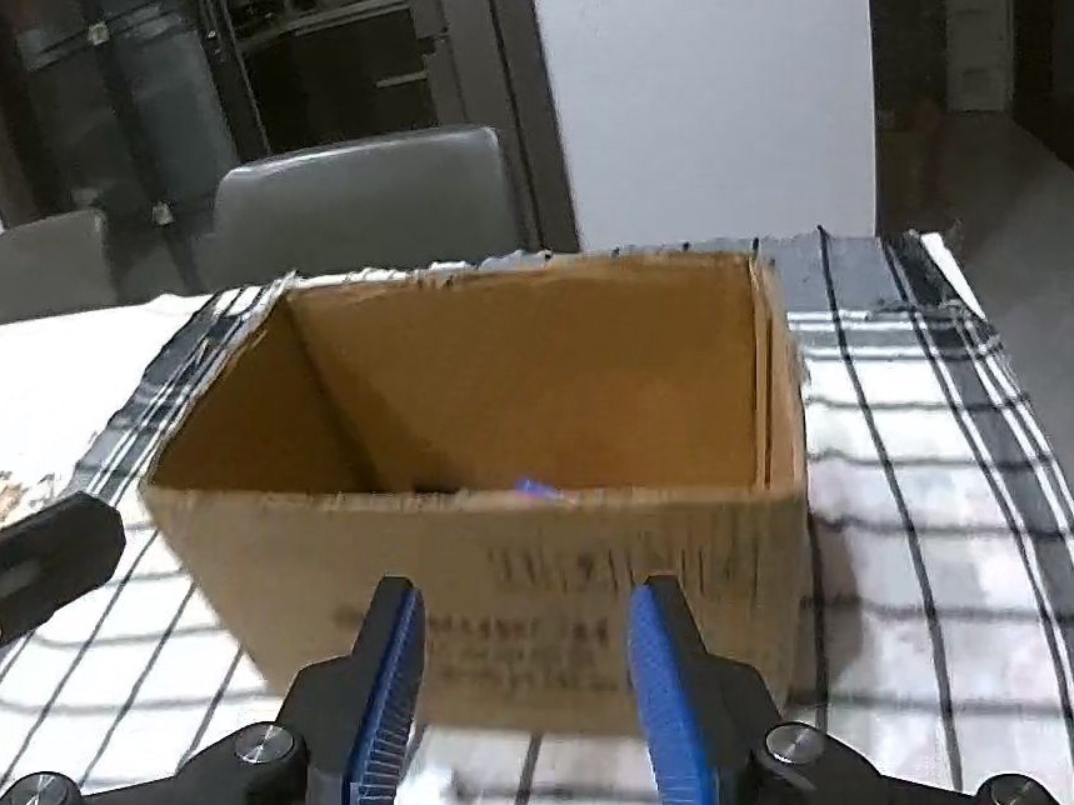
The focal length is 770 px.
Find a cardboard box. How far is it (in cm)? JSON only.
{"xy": [365, 435], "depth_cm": 41.4}
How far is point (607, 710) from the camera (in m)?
0.285
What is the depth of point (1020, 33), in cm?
250.6
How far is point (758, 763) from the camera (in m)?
0.076
